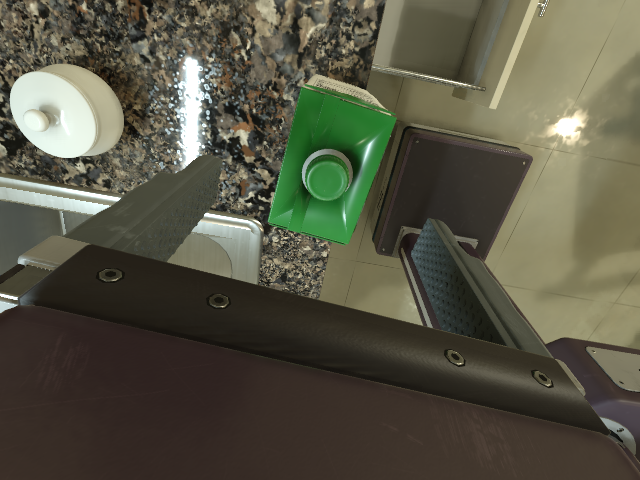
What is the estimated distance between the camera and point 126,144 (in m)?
0.405

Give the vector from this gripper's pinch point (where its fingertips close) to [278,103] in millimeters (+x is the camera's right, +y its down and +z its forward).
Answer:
(-47, -133, 194)

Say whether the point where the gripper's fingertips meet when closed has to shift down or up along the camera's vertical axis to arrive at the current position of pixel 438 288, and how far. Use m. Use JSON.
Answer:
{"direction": "down", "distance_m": 0.038}

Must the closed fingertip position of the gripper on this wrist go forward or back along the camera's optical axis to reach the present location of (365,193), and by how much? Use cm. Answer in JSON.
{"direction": "forward", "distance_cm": 3.8}

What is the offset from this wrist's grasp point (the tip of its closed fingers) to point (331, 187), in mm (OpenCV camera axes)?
(6, -15, 22)

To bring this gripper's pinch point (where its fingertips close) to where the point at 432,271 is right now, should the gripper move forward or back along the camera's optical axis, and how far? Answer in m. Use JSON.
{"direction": "back", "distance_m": 0.022}

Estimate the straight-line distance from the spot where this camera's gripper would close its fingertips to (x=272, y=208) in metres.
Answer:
0.055

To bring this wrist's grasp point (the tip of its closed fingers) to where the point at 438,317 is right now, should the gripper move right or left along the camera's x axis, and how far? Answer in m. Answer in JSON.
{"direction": "right", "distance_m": 0.049}

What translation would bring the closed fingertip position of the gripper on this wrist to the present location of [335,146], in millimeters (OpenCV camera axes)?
(8, -40, 24)

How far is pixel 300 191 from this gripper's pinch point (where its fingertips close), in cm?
4.2

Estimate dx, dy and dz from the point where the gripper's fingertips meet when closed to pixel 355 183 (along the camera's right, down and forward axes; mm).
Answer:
(21, -19, 35)

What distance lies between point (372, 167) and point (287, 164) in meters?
0.053

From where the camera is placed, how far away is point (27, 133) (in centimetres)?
33.2

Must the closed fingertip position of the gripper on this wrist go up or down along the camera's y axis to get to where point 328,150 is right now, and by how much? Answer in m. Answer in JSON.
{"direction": "up", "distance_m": 0.038}

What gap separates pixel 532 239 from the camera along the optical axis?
1456 mm

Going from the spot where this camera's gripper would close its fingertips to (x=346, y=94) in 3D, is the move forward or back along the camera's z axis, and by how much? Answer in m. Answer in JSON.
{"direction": "forward", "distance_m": 0.030}

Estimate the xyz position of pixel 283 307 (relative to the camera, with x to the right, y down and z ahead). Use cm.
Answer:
(-0.8, 1.4, 7.2)

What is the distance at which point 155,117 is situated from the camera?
0.390m

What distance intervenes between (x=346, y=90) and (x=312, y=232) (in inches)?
4.28

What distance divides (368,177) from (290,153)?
51 millimetres
